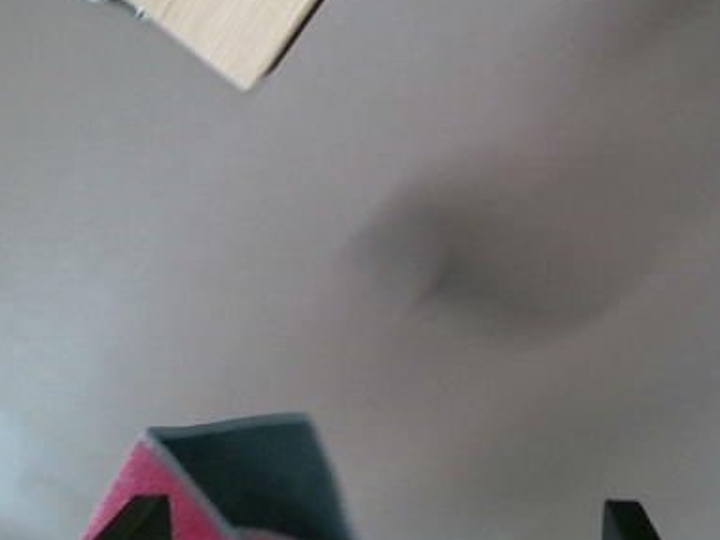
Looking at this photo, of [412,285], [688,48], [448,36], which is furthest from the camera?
[412,285]

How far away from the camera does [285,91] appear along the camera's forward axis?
1.256ft

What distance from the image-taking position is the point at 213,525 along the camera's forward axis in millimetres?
230

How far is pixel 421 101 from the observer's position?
36.3cm

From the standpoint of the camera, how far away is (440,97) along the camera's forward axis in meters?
0.36

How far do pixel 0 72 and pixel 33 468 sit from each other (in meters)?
0.39

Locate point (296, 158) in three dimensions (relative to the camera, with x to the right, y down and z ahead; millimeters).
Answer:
(-34, -61, 405)

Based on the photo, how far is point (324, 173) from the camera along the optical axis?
0.41m

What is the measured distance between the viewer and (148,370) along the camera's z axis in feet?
1.81

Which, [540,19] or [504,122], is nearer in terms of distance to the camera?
[540,19]

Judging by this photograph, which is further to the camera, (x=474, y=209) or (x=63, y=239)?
(x=63, y=239)

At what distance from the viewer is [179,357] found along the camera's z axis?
53.4 cm

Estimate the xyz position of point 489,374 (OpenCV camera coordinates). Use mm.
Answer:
(82, 66, 459)

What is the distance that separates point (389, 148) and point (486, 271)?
0.09 metres

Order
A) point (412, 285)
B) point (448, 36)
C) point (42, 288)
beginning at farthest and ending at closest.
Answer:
1. point (42, 288)
2. point (412, 285)
3. point (448, 36)

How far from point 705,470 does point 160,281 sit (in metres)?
0.38

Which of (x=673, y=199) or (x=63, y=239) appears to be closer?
(x=673, y=199)

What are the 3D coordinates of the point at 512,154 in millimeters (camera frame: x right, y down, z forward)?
(78, -59, 366)

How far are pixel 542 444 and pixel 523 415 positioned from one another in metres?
0.03

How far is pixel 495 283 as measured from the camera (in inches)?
16.40

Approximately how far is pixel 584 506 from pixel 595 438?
7.2 centimetres

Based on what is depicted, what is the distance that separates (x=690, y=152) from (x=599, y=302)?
0.337ft

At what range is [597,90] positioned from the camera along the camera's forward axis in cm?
33.3
